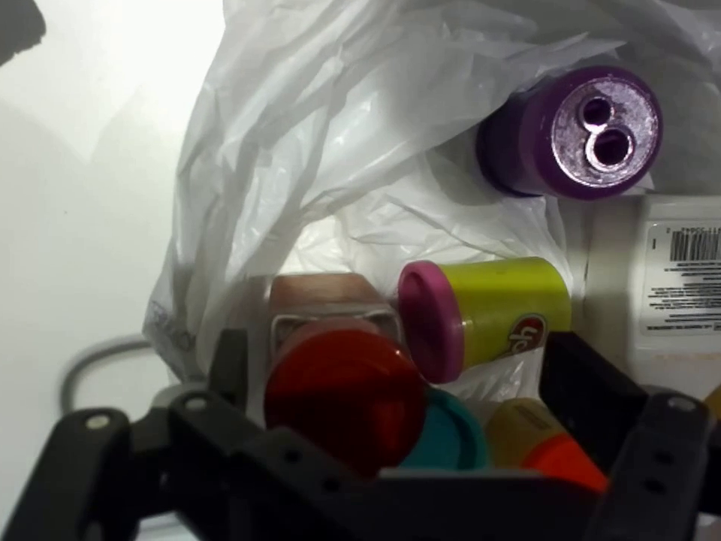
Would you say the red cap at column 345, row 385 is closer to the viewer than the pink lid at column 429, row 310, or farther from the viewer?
closer

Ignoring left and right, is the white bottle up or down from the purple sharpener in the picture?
down

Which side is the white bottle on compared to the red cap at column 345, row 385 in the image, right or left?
right

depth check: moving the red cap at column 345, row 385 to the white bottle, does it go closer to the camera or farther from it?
farther

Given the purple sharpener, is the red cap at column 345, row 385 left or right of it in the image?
left

